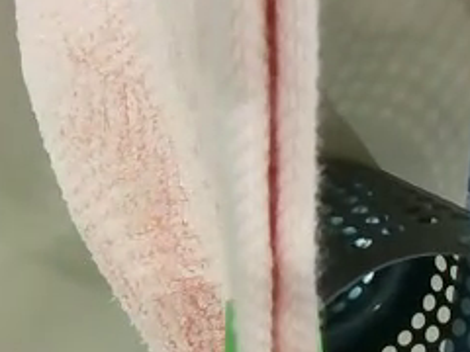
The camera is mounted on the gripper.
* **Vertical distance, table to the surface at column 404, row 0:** 0.0 cm
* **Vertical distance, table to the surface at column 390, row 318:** 1.8 cm
